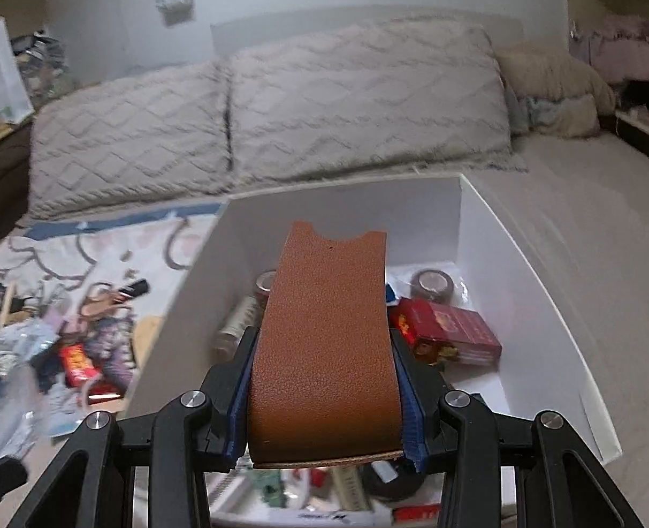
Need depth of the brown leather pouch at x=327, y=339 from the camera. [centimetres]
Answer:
10.4 centimetres
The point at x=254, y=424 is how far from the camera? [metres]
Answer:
0.083 metres
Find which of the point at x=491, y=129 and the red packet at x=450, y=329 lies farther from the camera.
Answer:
The point at x=491, y=129
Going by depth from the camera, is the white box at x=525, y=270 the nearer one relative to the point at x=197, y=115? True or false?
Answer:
True
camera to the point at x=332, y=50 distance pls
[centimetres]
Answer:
65.1 centimetres
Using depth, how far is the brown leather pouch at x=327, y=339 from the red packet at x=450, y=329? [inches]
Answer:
7.2 inches
